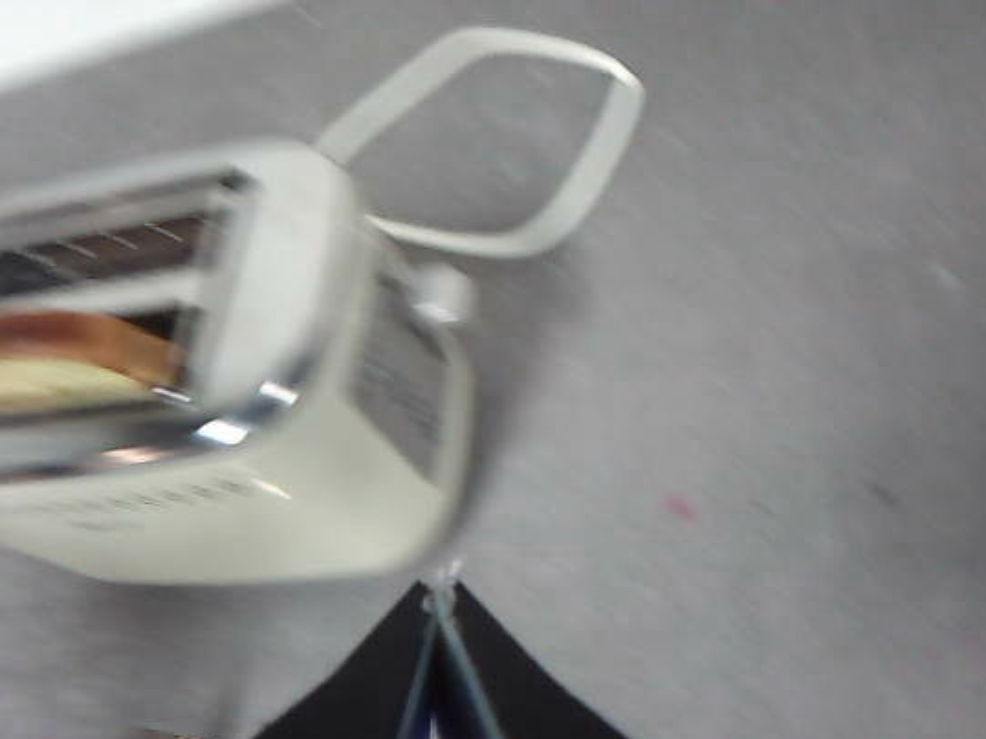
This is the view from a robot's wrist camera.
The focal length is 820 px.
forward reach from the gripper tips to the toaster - 6.6 inches
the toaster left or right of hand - left
